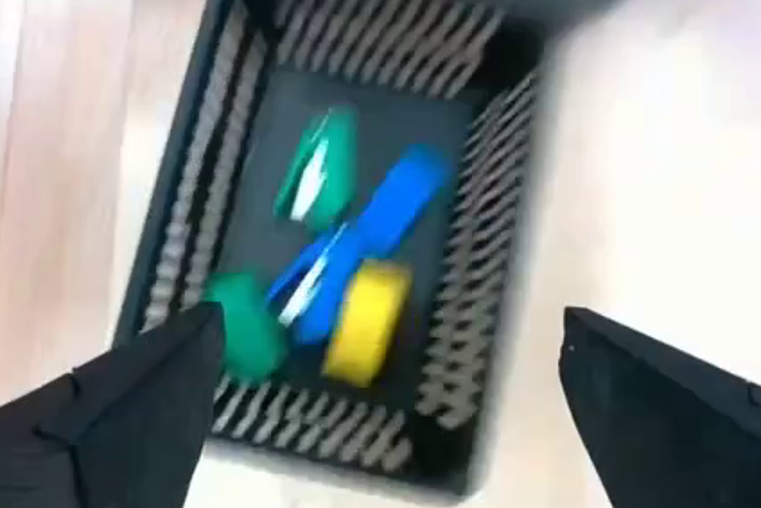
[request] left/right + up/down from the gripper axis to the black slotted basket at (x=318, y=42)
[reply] left 1.6 cm / up 4.6 cm
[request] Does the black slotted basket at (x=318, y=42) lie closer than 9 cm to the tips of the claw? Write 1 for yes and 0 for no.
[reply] 0
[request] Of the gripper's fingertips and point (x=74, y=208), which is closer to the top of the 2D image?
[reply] point (x=74, y=208)
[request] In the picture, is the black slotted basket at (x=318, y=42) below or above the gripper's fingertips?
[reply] above
